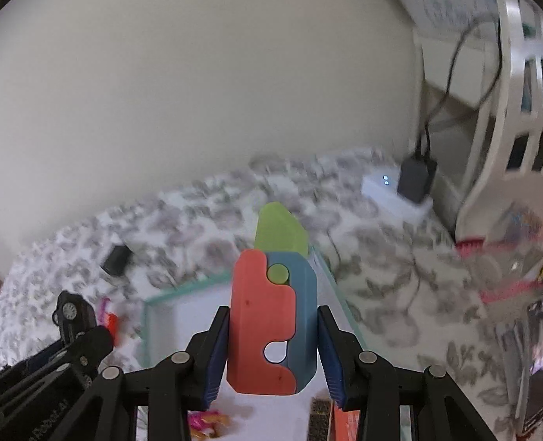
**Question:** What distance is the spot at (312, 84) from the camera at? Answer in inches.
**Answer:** 16.7

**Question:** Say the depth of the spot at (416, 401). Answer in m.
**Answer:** 0.054

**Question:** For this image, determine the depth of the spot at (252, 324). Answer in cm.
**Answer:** 10.0

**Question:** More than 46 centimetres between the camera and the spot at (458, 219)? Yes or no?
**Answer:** No

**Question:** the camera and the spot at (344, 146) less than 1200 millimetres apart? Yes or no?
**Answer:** Yes

